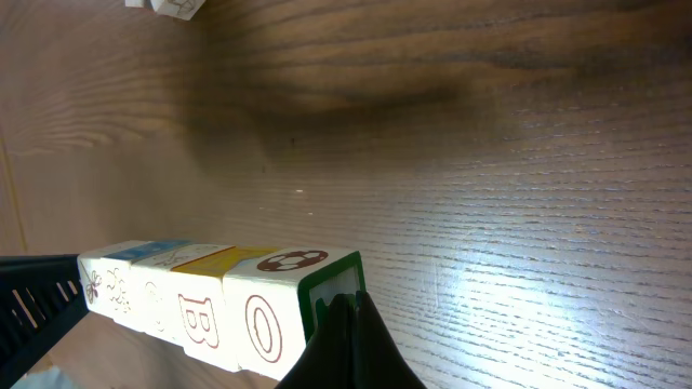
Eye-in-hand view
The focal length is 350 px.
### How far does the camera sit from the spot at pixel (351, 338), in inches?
The spot at pixel (351, 338) sits about 3 in away.

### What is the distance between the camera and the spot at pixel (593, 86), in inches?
6 in or so.

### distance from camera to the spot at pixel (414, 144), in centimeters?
It's about 19 cm away.

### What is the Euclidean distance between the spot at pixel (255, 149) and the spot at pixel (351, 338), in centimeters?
It comes to 21 cm.

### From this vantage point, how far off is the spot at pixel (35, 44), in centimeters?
51 cm, roughly.

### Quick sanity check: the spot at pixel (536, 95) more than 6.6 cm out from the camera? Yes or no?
Yes

